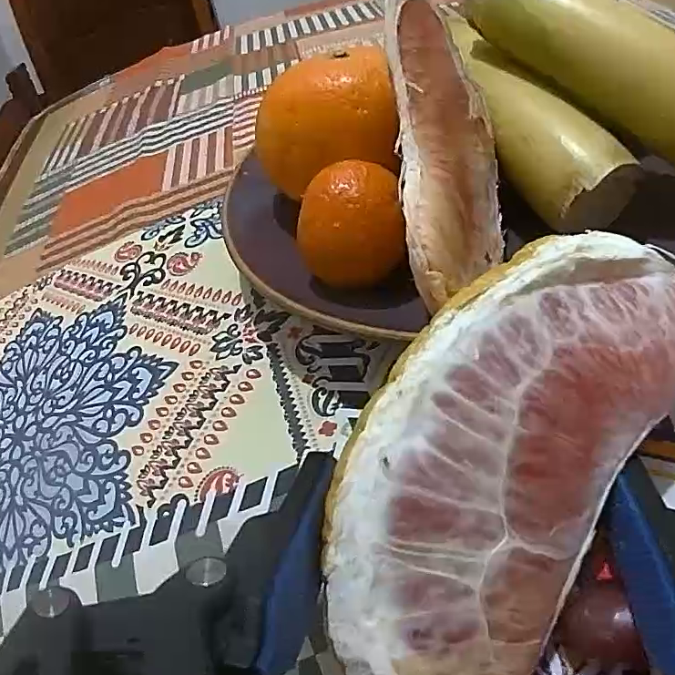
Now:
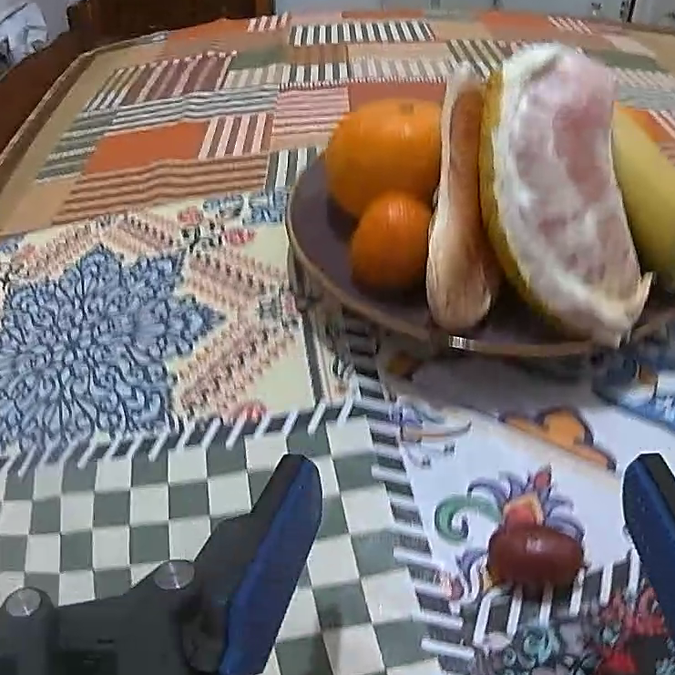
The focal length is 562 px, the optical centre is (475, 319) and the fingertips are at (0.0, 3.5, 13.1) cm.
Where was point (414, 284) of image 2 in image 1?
[391, 269]
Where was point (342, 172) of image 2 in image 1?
[277, 149]
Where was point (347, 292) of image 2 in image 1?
[310, 302]
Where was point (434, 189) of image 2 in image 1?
[395, 137]
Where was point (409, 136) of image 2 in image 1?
[347, 83]
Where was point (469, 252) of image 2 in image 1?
[458, 210]
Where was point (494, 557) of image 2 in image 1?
[566, 627]
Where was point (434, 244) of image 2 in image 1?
[410, 206]
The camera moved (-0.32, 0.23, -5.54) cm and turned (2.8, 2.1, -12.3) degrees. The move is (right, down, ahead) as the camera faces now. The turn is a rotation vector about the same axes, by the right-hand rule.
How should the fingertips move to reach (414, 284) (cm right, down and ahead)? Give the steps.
Same point in image 1: (391, 269)
Lens distortion: small
Corrected for the turn = (391, 269) rotated by (-2.8, -2.1, 12.3) degrees = (380, 277)
Shift in x = 380 - 414 = -34 px
Pixels from centre = 380 - 475 = -95 px
Depth = (focal length × move right - pixels from centre × move ahead) / shift = (562 × (-0.32) - (-95) × (-5.54)) / (-34) = (-179.84 - 526.3) / (-34) = -706.14 / (-34) = 20.8 cm
Right of the camera = (x - centre x) × depth / focal length = (414 - 475) × 20.8 / 562 = -2.3 cm
Down from the camera = (y - centre y) × depth / focal length = (284 - 319) × 20.8 / 562 = -1.3 cm
Offset = (right, down, depth) - fingertips = (-2.3, -1.3, 20.8) - (0.0, 3.5, 13.1) = (-2.3, -4.8, 7.7) cm
Would the fingertips close on that exact spot? no
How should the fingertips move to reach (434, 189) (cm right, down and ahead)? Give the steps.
Same point in image 1: (395, 137)
Lens distortion: too large to triangulate
Depth ≈ 22.7 cm
Right of the camera ≈ -1.7 cm
Down from the camera ≈ -5.4 cm
Offset = (right, down, depth) - fingertips = (-1.7, -5.4, 22.7) - (0.0, 3.5, 13.1) = (-1.7, -8.9, 9.6) cm
Would the fingertips close on that exact spot? no
